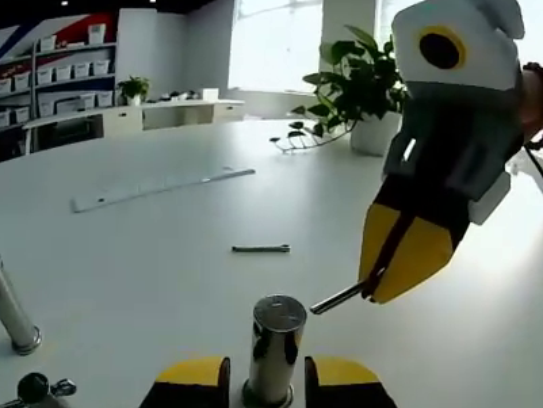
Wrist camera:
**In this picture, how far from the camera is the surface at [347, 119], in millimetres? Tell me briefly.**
659 millimeters, roughly.

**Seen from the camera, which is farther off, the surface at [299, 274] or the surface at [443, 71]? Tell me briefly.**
Farther: the surface at [299, 274]

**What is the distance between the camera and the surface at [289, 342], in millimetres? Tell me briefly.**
That's 96 millimeters.

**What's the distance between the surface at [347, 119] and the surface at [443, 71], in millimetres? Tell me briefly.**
556 millimeters

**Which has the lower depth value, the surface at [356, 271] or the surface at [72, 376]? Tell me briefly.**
The nearer one is the surface at [72, 376].

